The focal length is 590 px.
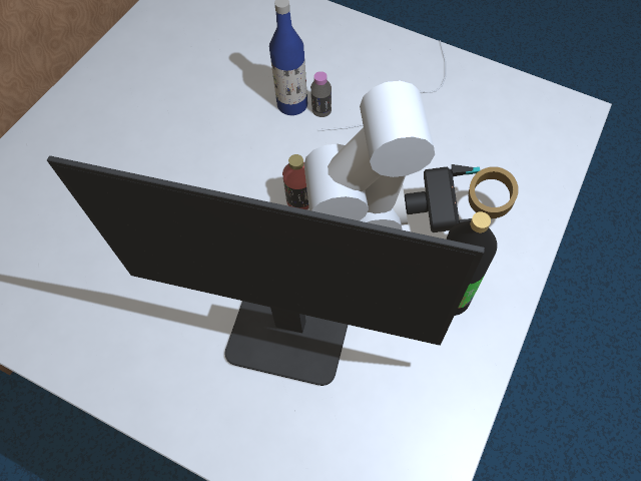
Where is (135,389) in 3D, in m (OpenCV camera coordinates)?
(-0.348, 0.281, 1.137)

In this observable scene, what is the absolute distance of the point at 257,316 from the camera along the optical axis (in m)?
1.19

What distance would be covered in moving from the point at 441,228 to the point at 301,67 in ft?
1.59

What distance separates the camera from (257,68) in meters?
1.52

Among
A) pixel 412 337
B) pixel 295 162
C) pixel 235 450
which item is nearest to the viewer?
pixel 412 337

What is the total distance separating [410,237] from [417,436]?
0.52 metres

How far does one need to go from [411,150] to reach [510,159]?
0.53 m

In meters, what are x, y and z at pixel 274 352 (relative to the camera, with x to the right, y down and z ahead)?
(-0.088, 0.217, 1.151)

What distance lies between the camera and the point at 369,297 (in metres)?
0.91

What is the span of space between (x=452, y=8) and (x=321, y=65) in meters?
1.31

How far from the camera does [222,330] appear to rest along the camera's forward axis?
3.895 feet

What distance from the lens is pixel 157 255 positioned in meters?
0.97

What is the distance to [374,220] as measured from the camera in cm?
115.8

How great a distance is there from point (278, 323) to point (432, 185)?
412 mm

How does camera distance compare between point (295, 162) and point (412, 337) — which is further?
point (295, 162)

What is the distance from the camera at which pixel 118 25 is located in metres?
1.60

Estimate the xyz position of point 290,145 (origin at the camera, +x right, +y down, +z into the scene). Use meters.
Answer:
(-0.069, -0.224, 1.401)

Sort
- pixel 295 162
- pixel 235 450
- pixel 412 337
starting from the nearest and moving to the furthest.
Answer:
1. pixel 412 337
2. pixel 235 450
3. pixel 295 162

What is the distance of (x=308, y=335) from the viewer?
1166mm

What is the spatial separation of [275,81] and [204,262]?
22.94 inches

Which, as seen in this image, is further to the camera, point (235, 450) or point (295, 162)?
point (295, 162)

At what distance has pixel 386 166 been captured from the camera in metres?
0.97
